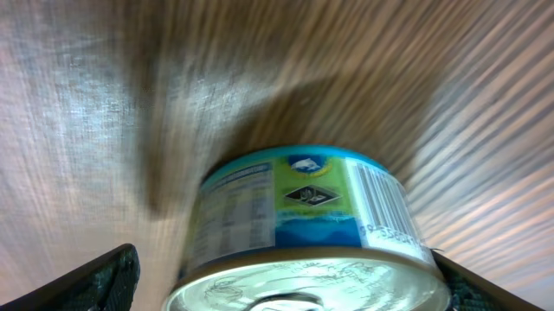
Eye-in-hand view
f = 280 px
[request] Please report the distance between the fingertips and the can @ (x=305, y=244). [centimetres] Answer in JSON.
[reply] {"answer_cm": 3.8}
